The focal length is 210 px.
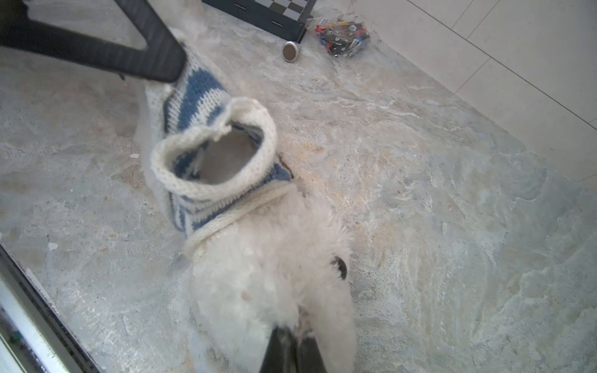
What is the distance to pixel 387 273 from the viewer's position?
0.848 feet

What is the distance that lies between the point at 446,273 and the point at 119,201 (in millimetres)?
402

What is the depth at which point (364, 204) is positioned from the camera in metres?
0.293

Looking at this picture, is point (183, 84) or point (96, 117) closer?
point (183, 84)

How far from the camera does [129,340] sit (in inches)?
7.06

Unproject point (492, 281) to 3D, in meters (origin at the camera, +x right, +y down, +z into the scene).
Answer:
(0.283, 0.103, 0.289)

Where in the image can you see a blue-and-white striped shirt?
(206, 152)

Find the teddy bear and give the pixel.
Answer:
(268, 278)

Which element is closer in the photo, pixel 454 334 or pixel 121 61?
pixel 121 61

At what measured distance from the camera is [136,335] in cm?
18.2

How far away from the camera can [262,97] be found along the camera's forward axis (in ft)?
1.102

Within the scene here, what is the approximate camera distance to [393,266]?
10.39 inches

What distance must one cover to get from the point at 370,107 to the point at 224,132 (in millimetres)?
372

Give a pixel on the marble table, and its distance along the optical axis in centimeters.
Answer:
(451, 226), 31.3 centimeters

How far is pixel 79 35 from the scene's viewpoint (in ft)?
0.260

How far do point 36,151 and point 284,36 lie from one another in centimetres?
40.8

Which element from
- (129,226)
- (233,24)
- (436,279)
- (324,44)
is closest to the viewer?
(129,226)

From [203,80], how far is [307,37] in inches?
17.32

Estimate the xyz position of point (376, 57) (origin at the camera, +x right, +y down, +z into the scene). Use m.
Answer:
(0.200, -0.301, 0.470)

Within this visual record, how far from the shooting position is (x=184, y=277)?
0.683 feet
